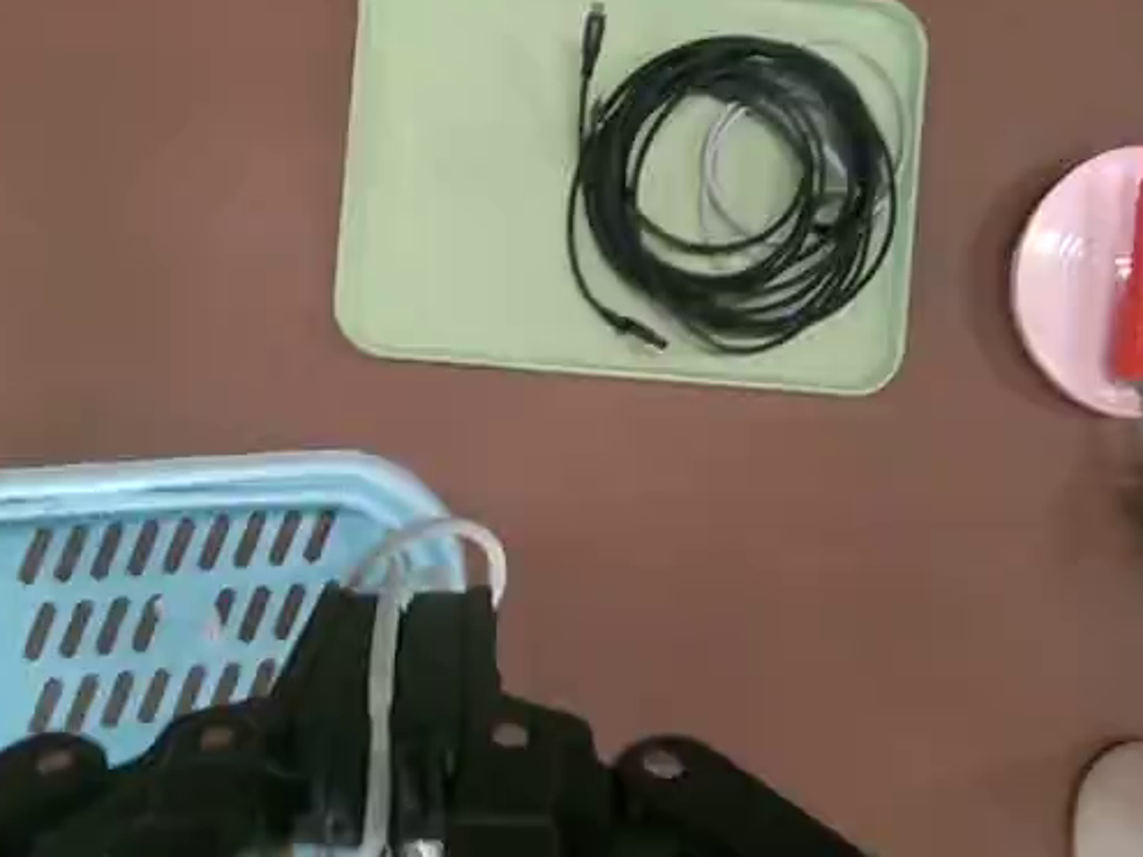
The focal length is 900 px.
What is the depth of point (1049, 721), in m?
0.614
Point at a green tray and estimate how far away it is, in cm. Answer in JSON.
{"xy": [451, 158], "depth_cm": 57.1}
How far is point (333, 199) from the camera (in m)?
0.564
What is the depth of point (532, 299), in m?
0.577
